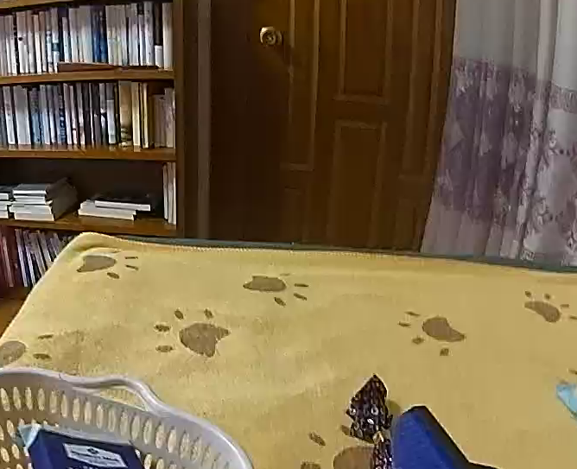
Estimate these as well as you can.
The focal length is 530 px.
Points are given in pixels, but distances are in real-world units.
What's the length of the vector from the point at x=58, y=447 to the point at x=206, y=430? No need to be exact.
7 cm
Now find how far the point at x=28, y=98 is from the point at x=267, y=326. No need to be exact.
153 cm
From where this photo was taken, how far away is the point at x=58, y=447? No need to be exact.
21 cm
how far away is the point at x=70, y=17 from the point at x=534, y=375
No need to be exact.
164 cm
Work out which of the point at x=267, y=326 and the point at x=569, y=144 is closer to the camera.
The point at x=267, y=326
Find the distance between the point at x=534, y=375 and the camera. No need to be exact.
43 cm
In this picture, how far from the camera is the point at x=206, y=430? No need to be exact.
24 cm
